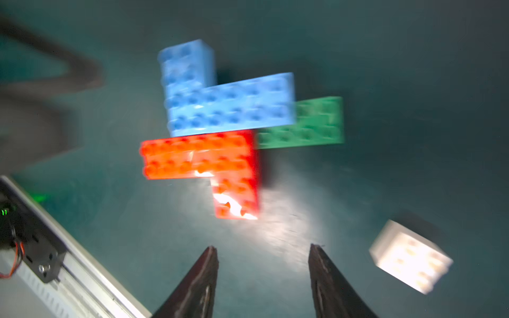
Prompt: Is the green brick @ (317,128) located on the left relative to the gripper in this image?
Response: no

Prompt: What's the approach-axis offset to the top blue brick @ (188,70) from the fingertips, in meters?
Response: The top blue brick @ (188,70) is 0.087 meters ahead.

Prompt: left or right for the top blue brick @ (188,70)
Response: Confirmed: left.

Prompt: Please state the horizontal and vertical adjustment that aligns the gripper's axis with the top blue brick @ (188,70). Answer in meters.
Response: To center the top blue brick @ (188,70) on the tool axis, the gripper moves 0.057 meters to the left and 0.083 meters up.

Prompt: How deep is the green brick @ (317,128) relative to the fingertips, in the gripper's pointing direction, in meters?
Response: The green brick @ (317,128): 0.069 meters.

